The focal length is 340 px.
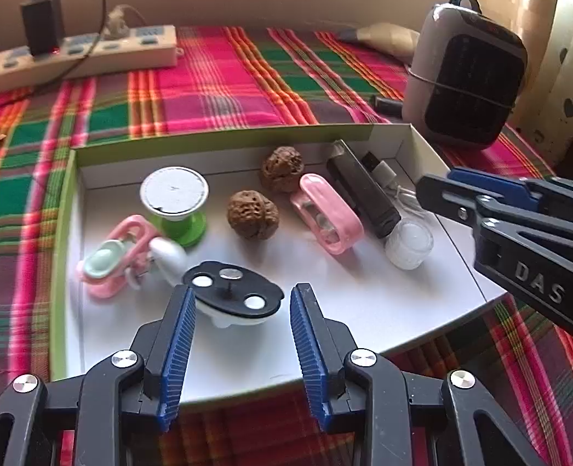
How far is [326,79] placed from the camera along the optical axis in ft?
1.14

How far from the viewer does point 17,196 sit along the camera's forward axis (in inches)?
6.85

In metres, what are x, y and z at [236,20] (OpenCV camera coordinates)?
(-0.067, -0.321, 0.434)

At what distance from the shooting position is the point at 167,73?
0.30 meters

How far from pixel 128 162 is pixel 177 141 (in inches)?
1.29

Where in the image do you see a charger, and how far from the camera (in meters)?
(43, 24), 0.230 meters

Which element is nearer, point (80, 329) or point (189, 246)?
point (80, 329)

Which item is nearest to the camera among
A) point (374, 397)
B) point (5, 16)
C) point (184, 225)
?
point (374, 397)

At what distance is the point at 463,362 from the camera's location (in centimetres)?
16.7

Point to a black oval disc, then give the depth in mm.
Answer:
(233, 290), 145 mm

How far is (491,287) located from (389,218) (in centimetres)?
9.4

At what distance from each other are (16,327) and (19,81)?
282 millimetres

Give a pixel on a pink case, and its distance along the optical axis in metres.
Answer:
(329, 214), 0.183 metres

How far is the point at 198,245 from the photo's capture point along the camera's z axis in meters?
0.18

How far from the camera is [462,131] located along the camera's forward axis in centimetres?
28.0

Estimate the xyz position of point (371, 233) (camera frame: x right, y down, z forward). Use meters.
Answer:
(0.054, 0.001, 0.210)

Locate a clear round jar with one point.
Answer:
(408,244)

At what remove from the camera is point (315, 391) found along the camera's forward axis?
80 millimetres

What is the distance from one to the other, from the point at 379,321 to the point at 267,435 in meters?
0.08

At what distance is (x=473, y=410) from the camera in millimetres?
61

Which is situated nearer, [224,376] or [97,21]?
[224,376]

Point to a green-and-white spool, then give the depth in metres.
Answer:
(176, 203), 0.156 metres

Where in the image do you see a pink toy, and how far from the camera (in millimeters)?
[121,257], 142 millimeters
